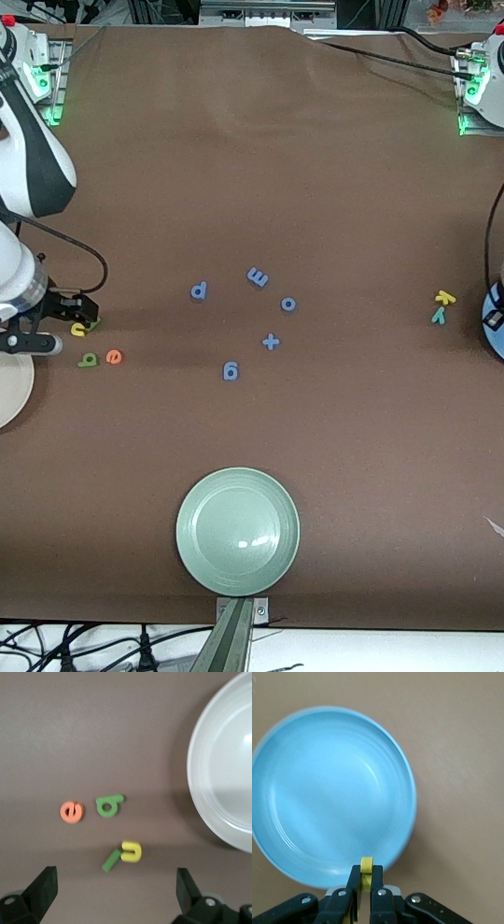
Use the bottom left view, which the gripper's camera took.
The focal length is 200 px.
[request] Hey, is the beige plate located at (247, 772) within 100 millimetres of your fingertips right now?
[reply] No.
